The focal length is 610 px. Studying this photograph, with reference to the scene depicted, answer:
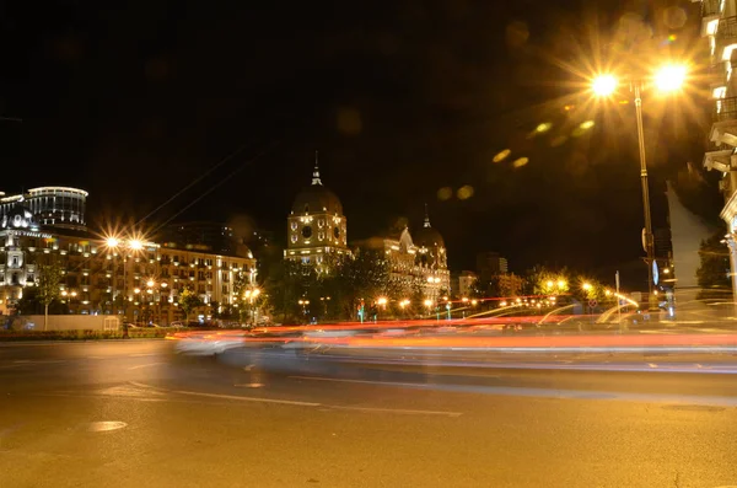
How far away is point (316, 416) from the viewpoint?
385 inches

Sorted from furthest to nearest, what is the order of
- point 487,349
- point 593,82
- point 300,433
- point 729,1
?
1. point 729,1
2. point 487,349
3. point 593,82
4. point 300,433

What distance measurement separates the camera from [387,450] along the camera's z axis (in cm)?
724

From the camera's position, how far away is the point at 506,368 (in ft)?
58.4

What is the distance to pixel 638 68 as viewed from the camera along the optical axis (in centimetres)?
1709

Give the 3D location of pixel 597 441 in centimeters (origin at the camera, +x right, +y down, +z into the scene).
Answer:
(275, 238, 738)

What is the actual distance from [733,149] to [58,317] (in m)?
56.1

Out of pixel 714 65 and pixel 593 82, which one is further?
pixel 714 65

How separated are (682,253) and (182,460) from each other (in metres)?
69.3

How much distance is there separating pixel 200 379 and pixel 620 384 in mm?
10285

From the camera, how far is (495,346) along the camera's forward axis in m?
23.1

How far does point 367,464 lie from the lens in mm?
6648

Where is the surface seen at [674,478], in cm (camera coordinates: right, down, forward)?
(288, 220, 577)

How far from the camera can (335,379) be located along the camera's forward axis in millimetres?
15531

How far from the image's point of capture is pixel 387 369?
18453 millimetres

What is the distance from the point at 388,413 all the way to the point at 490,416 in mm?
1605

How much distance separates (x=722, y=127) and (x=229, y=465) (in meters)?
34.1

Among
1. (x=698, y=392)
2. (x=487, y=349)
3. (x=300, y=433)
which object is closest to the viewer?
(x=300, y=433)

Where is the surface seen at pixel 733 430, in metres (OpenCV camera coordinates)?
(4.66, 2.38, 7.82)

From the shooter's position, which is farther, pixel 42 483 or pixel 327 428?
pixel 327 428

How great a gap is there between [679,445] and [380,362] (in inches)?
592

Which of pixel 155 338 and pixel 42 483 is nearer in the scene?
pixel 42 483

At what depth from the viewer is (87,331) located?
49594 mm
